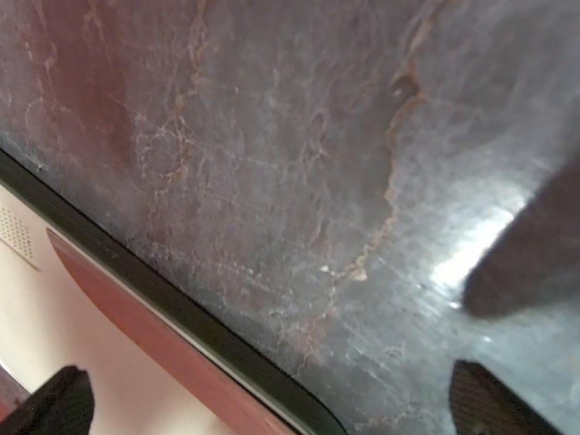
<question>To grab the blade at 148,320, do I steer left or right?</question>
<answer>left</answer>
<question>To grab the board at 4,285, do I steer left or right?</question>
<answer>left</answer>
<question>How far must the end effector move forward until its tips are level with the blade at 148,320? No need to be exact.</question>
<answer>7 centimeters</answer>
